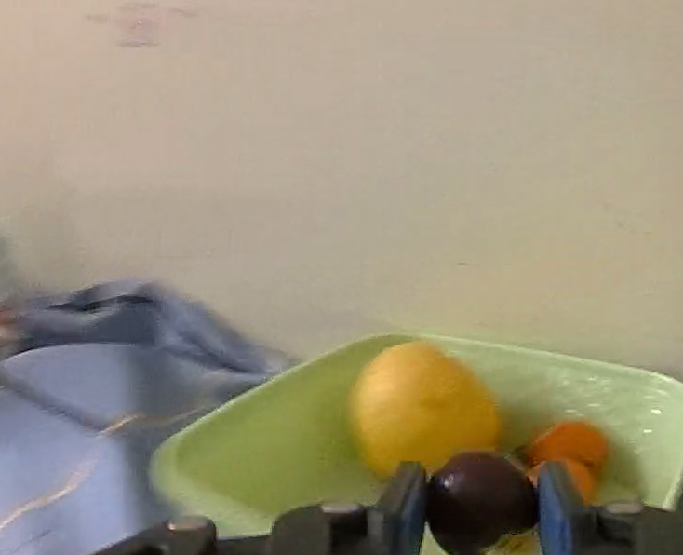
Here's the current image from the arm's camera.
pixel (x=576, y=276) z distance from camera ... 30.4 centimeters
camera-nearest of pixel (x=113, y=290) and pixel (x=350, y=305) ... Pixel (x=350, y=305)
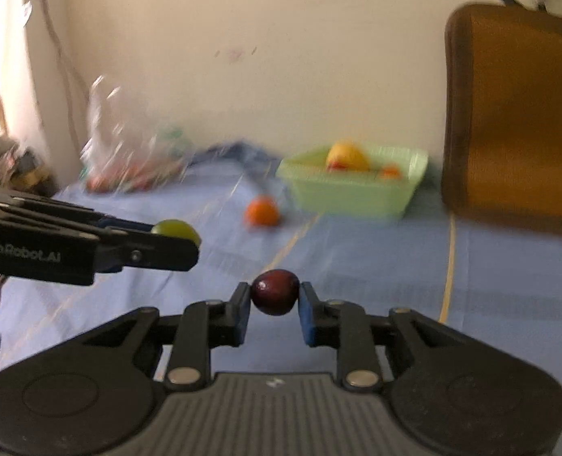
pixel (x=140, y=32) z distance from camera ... 48.7 centimeters
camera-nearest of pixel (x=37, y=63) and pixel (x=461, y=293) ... Pixel (x=461, y=293)
